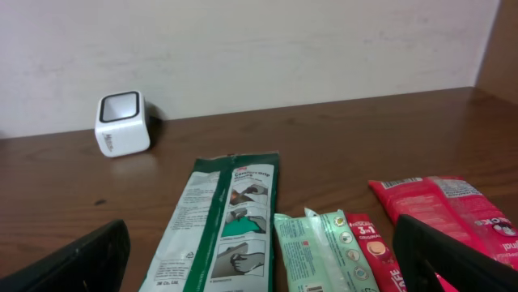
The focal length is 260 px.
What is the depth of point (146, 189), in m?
0.402
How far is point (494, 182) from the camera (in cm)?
34.8
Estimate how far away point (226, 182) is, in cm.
36.9
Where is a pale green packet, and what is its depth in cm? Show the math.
Pixel: (328, 268)
Opposite edges: (284, 262), (358, 245)
Span in pixels = sqrt((358 - 284)^2 + (262 - 245)^2) = 76 px
True span: about 7.4 cm
Distance from the camera = focal length * true span / span in pixels = 260 * 7.4 / 76 = 25.3 cm
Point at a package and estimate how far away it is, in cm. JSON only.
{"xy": [213, 256], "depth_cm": 26.6}
